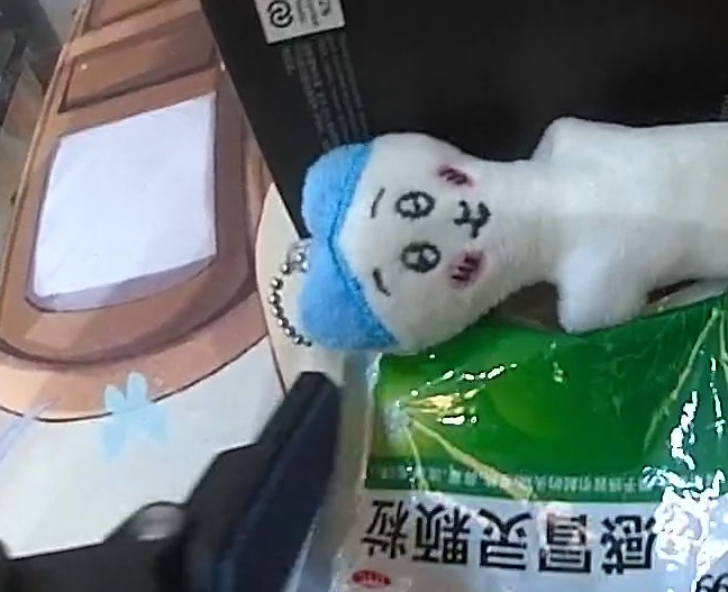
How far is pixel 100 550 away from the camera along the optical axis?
79mm

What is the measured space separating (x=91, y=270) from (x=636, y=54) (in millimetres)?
139

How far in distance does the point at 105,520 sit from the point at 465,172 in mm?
102

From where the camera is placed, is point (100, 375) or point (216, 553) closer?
point (216, 553)

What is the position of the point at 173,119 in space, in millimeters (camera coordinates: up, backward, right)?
(49, -195, -58)

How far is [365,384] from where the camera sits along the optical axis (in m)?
0.126

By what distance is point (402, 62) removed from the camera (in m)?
0.110

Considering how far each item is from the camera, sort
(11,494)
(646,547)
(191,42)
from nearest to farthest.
(646,547)
(11,494)
(191,42)

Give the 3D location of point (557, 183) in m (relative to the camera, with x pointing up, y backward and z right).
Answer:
(0.019, -0.113, 0.033)

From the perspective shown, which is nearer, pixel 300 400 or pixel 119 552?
pixel 119 552

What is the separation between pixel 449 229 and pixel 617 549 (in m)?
0.059

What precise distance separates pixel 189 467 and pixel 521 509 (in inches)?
2.62

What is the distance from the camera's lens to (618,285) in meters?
0.111

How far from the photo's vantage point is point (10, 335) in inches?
6.49

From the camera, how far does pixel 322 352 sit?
0.462ft

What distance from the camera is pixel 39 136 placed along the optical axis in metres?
0.209

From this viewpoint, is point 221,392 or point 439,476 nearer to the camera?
point 439,476

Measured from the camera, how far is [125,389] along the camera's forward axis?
0.488 feet

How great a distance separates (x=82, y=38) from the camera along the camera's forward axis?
0.237 metres

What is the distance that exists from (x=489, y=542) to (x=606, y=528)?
0.76 inches

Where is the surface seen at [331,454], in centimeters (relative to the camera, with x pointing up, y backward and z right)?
(-2.7, -11.6, -0.6)

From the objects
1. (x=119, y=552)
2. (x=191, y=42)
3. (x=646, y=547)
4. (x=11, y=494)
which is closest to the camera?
(x=119, y=552)

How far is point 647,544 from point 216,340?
9.6 cm
